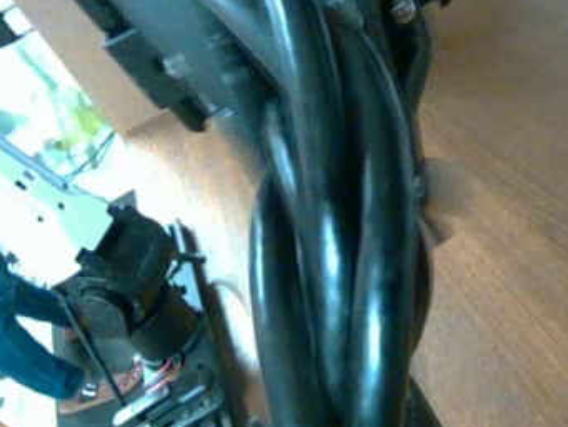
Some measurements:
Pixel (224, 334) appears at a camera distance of 56 cm.
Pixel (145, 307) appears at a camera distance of 47 cm.
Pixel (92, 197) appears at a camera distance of 45 cm.
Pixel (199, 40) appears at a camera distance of 13 cm.
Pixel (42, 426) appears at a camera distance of 188 cm.
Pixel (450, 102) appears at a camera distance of 68 cm.
